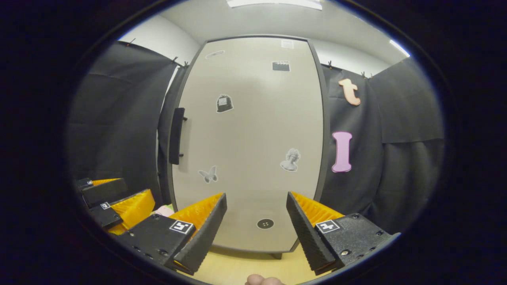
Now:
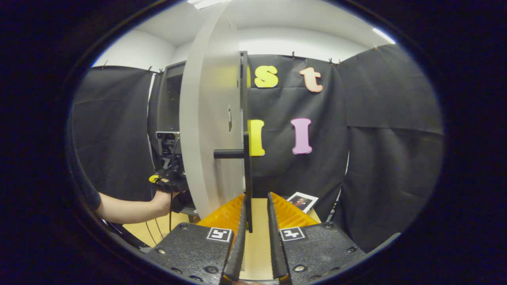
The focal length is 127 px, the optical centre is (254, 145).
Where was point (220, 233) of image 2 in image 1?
on the gripper
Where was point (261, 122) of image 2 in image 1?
hidden
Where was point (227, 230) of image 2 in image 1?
on the gripper
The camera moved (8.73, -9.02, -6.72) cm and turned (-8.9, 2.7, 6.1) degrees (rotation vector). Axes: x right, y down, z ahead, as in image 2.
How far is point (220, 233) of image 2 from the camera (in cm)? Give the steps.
In image 1: it moves with the camera, so can't triangulate
Depth ≈ 5.8 cm
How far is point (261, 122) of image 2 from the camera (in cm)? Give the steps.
In image 1: hidden, so can't triangulate
Depth ≈ 85.4 cm
